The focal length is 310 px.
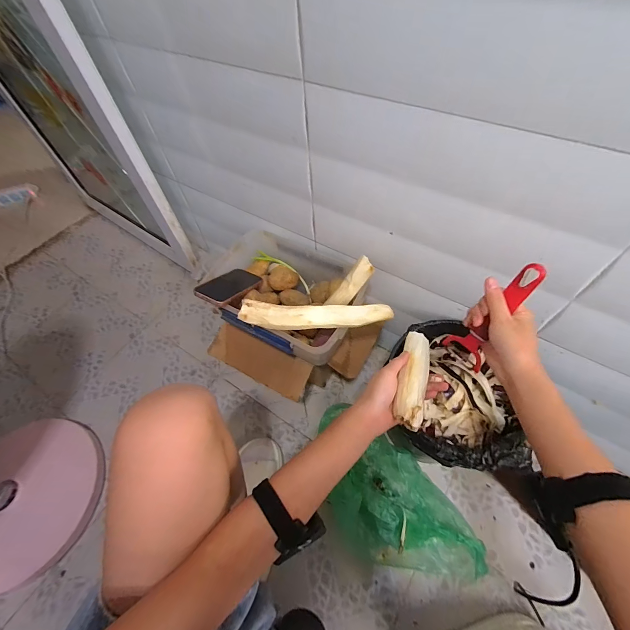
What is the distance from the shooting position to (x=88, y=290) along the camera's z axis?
1.093 m

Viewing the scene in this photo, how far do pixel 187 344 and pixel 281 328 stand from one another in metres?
0.512

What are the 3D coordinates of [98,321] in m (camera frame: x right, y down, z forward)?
(-0.698, 0.021, 1.015)

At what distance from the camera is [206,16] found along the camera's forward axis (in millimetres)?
664

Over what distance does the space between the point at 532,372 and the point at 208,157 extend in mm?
847

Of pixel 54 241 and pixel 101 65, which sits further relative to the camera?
pixel 54 241

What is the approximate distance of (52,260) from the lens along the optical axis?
125.2cm

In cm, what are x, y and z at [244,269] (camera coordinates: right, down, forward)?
(-16.8, -10.9, 74.9)

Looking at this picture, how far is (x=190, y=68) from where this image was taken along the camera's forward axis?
2.223ft

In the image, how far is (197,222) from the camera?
1.024 metres

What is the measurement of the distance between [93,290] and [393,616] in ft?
4.046

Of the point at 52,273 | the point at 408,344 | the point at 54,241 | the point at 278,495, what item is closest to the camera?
the point at 278,495

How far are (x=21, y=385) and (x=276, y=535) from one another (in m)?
0.984

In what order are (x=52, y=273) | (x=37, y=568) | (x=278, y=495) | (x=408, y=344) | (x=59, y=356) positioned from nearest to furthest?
(x=278, y=495) → (x=408, y=344) → (x=37, y=568) → (x=59, y=356) → (x=52, y=273)

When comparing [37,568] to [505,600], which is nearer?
[505,600]

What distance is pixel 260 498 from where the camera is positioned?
13.94 inches

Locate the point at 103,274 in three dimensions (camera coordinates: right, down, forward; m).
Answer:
(-0.755, -0.145, 1.120)

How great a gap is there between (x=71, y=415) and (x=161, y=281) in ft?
1.581

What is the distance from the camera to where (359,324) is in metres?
0.556

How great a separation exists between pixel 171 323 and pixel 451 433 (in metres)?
0.844

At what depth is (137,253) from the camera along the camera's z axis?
1205 millimetres

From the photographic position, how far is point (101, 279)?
1.111 metres

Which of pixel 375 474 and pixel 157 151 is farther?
pixel 157 151
